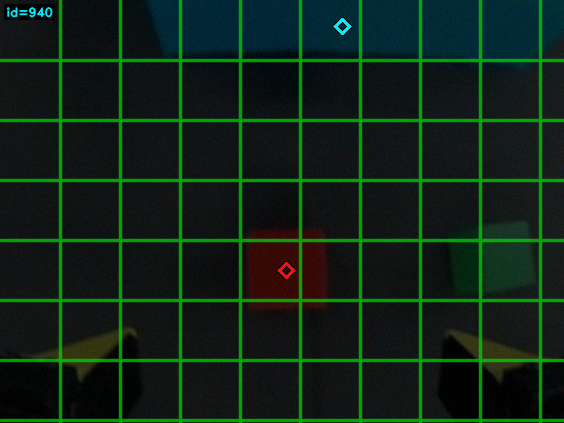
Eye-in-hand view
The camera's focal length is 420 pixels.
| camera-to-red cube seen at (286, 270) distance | 156 millimeters |
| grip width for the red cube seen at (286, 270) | 31 millimeters |
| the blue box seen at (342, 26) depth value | 193 millimeters |
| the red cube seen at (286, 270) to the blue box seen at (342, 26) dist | 118 millimeters |
